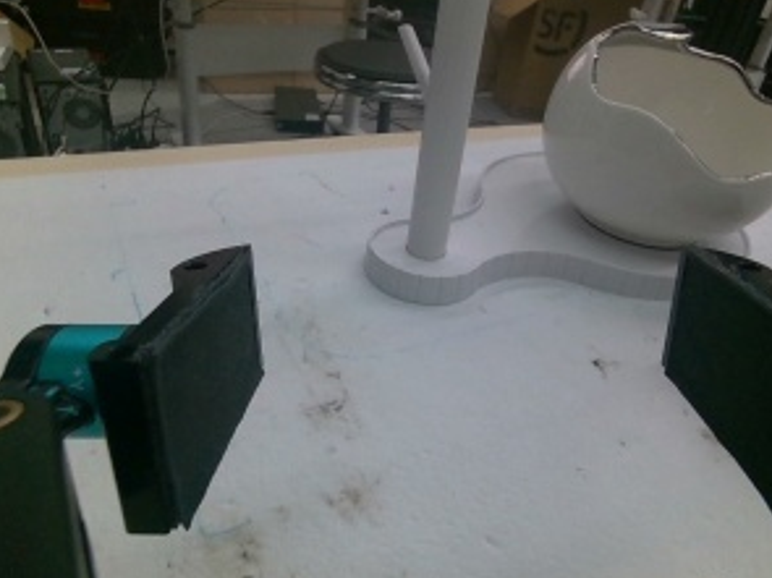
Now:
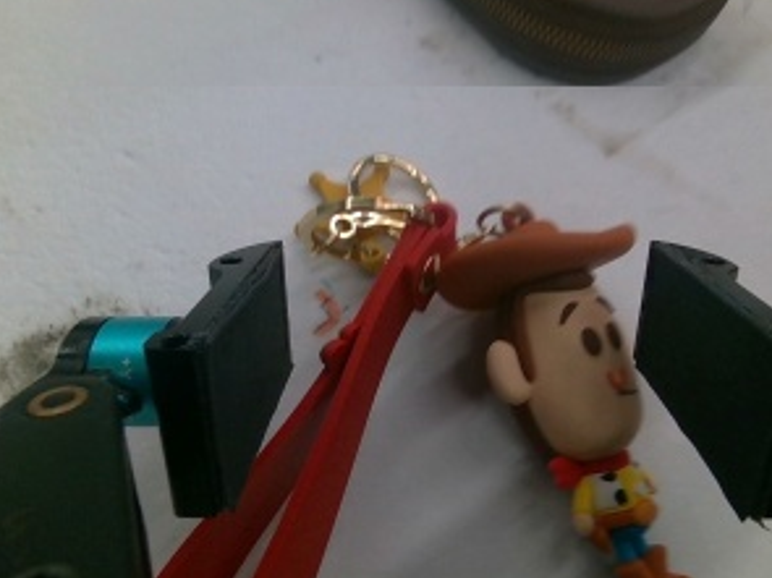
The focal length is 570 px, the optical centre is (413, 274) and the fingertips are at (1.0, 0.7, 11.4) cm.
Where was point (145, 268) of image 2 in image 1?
out of view
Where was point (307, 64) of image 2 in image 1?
[614, 447]
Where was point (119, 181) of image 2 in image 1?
[489, 567]
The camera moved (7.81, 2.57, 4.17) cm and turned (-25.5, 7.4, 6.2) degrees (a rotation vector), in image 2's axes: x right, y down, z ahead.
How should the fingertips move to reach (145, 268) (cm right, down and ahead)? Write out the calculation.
Match in image 1: out of view, so can't triangulate
Depth: about 13.0 cm
Right of the camera = (x - centre x) * depth / focal length = (145 - 413) * 13.0 / 570 = -6.1 cm
Down from the camera = (y - centre y) * depth / focal length = (268 - 274) * 13.0 / 570 = -0.1 cm
From the fingertips = (right, down, depth) - fingertips = (-6.1, -0.1, 13.0) - (1.0, 0.7, 11.4) = (-7.1, -0.8, 1.6) cm
Is that point where the fingertips would close? no
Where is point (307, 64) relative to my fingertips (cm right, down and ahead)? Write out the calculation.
Match in image 1: (614, 447)
Lens distortion: small
With the camera's turn undone = (614, 447) rotated by (25.5, -7.4, -6.2) degrees = (533, 169)
Parallax in x = 533 - 307 = 226 px
Pixels from centre = 533 - 413 = 120 px
Depth = (focal length * move right - pixels from centre * move ahead) / parallax = (570 * 7.81 - 120 * 4.17) / 226 = (4451.7 - 500.4) / 226 = 3951.3 / 226 = 17.5 cm
Right of the camera = (x - centre x) * depth / focal length = (307 - 413) * 17.5 / 570 = -3.3 cm
Down from the camera = (y - centre y) * depth / focal length = (64 - 274) * 17.5 / 570 = -6.4 cm
From the fingertips = (right, down, depth) - fingertips = (-3.3, -6.4, 17.5) - (1.0, 0.7, 11.4) = (-4.3, -7.1, 6.1) cm
Is that point where the fingertips would close? no
